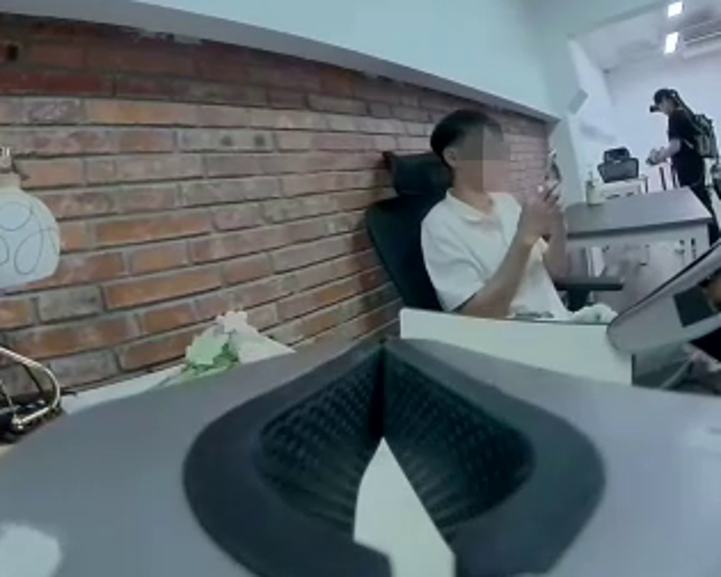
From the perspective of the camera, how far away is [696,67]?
3.167m

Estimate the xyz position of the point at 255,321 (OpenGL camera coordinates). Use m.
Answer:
(-0.238, -0.081, -0.806)

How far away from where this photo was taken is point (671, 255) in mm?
2809

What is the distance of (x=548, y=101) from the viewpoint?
82.71 inches

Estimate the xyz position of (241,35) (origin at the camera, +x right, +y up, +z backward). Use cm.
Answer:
(-28.0, 53.8, -60.9)

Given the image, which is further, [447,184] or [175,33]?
[447,184]

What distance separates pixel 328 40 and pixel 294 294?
650 mm

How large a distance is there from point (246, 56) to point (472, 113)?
2.211 feet

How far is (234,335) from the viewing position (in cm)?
62.7

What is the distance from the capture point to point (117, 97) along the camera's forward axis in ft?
1.777

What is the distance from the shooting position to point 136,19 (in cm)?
47.1

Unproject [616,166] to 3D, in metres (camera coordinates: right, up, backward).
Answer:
(3.044, 1.260, -3.303)

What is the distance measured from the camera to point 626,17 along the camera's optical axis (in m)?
1.719

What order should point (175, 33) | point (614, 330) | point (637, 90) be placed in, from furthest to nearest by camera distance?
1. point (637, 90)
2. point (175, 33)
3. point (614, 330)

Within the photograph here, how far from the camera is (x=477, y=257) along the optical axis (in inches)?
34.83

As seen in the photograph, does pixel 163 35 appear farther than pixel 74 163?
Yes

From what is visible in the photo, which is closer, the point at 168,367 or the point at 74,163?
the point at 74,163

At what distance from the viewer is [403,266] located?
97.4 cm

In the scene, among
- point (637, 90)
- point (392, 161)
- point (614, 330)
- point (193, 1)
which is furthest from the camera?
point (637, 90)

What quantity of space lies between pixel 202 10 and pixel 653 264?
12.900 feet

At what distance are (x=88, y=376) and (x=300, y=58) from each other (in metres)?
0.907

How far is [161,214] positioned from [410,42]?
3.048ft

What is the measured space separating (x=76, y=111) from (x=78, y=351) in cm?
44.1
